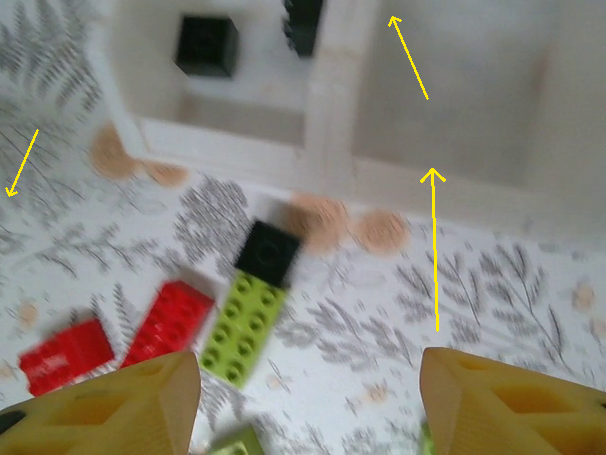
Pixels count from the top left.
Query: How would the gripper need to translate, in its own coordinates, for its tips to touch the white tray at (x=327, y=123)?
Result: right: 0.4 in, up: 1.7 in, forward: 4.0 in
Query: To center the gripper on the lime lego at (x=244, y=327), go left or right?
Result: left
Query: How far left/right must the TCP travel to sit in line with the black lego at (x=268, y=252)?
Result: left: 0.9 in
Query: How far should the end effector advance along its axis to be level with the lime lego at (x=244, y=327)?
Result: 4.0 in
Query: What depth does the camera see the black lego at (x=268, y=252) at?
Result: 8.4 in
